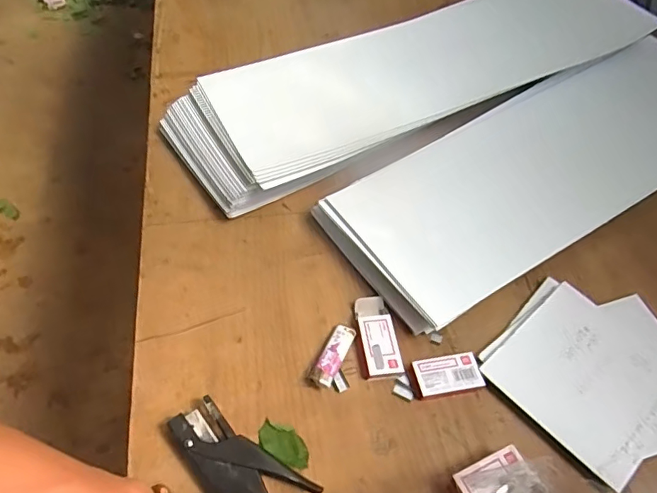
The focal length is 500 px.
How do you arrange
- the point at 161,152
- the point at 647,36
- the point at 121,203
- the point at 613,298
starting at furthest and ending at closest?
the point at 121,203 → the point at 647,36 → the point at 161,152 → the point at 613,298

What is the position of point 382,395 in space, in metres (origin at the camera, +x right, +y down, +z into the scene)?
(0.056, 0.156, 0.535)

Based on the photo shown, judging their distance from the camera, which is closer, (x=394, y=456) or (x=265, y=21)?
(x=394, y=456)

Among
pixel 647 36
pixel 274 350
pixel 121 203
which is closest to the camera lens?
pixel 274 350

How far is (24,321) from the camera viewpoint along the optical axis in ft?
4.940

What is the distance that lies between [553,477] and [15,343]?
1526 millimetres

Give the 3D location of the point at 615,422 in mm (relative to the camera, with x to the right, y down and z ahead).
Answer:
(282, 174, 524)

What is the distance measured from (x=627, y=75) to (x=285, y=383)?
2.292 ft

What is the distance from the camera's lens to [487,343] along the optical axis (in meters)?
0.572

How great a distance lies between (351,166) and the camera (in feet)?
2.332

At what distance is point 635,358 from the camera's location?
57.1 cm

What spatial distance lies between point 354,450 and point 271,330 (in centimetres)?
15.4

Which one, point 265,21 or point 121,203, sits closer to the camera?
point 265,21

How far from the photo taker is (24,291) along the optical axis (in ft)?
5.100

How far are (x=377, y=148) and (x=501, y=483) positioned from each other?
43.0cm

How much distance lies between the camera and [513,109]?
762 mm

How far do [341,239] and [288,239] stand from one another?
0.069 metres

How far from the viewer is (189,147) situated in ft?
2.302

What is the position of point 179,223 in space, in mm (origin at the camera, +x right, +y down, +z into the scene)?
(-199, -30, 652)

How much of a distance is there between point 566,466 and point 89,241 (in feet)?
5.259

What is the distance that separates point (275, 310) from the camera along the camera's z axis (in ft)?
1.909

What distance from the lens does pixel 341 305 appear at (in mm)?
590

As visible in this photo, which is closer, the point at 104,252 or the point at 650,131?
the point at 650,131
